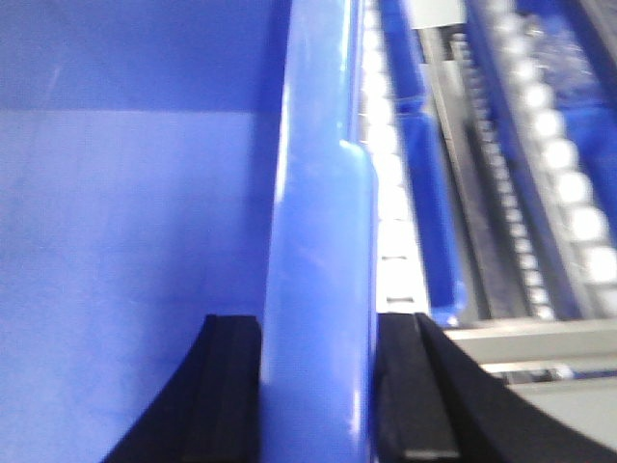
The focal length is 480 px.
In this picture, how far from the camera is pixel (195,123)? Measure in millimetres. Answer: 306 mm
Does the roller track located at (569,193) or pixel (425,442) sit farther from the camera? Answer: The roller track located at (569,193)
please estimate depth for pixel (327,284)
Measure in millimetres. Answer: 97 mm
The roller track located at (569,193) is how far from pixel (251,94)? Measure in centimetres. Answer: 27.5 cm
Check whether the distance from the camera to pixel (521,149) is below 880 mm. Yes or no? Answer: Yes
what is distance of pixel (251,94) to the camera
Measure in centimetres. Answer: 28.4 cm
